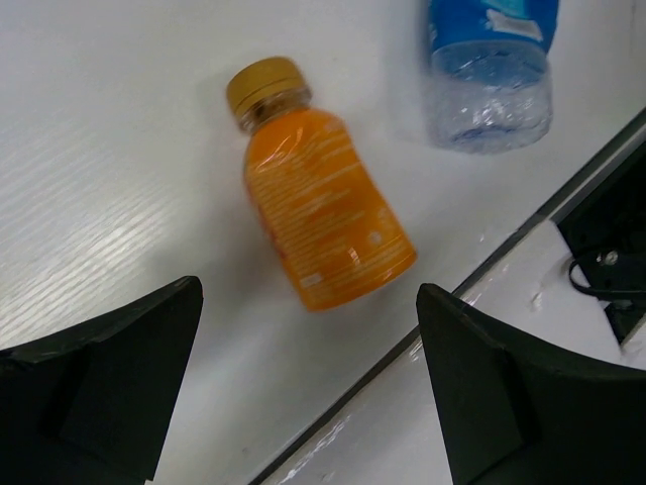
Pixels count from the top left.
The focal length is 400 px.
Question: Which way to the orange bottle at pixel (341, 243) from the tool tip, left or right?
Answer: Right.

